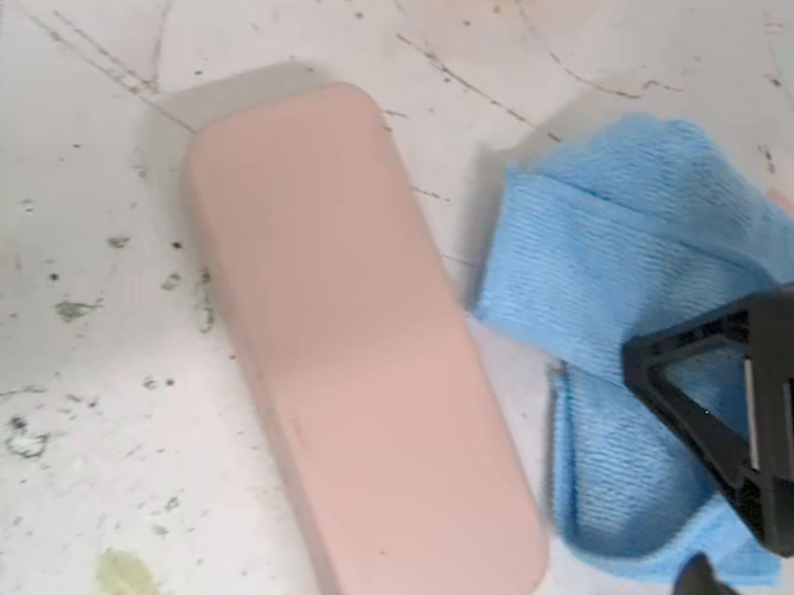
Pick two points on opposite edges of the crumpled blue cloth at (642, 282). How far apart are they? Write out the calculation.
Actual size ≈ 15.9 cm
Edges: (614, 574), (658, 117)
Apparent size = √((658 - 614)² + (574 - 117)²) = 459 px
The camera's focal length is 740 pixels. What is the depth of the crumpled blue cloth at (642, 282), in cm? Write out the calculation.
Depth = focal length · actual size / apparent size = 740 · 15.9 / 459 = 25.6 cm
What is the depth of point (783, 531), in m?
0.200
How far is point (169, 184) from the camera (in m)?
0.248
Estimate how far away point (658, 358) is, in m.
0.246
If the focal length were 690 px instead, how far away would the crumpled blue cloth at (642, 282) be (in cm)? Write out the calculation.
Depth = focal length · actual size / apparent size = 690 · 15.9 / 459 = 23.9 cm
